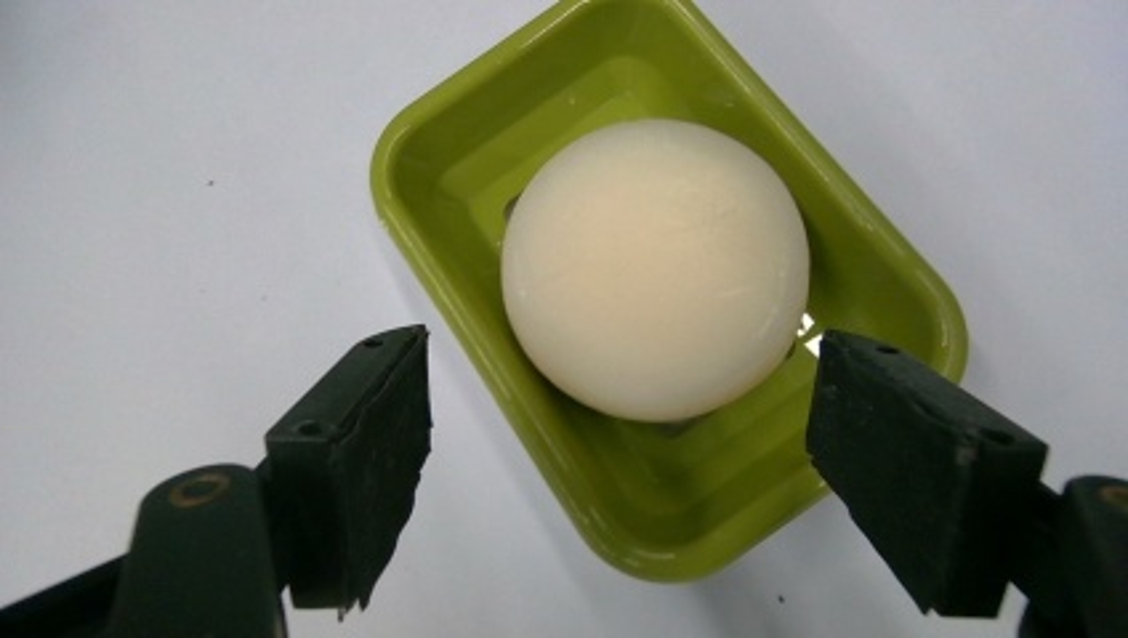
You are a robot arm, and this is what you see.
Before the grasp: does the round cream soap fit within a 0.1 metres grip aperture?

Yes

Okay, the round cream soap versus the green soap dish: which one's closer to the camera?

The round cream soap

Not the pixel distance, the real one: how far is the green soap dish at (440,171) from the round cream soap at (653,269) in m? Roughly is fine.

Approximately 0.07 metres

